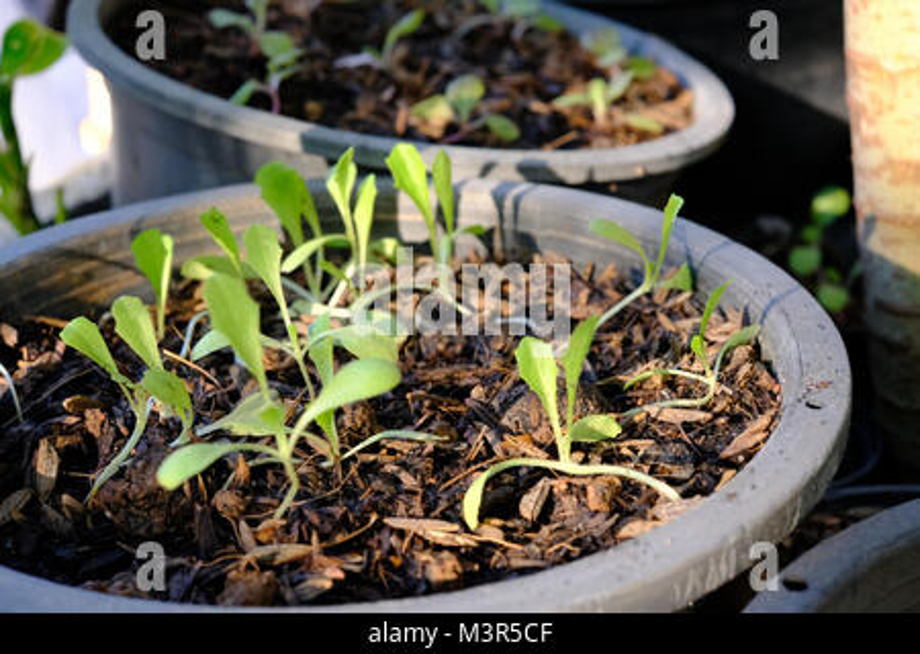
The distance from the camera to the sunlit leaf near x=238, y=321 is 45.0 centimeters.
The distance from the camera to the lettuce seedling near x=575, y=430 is 48.2 centimeters.
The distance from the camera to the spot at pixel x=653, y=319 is 57.0 centimeters.
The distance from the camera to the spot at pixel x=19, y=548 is 47.1 centimeters.
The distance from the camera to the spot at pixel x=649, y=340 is 55.8 centimeters.
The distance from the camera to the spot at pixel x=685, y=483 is 48.1 centimeters.
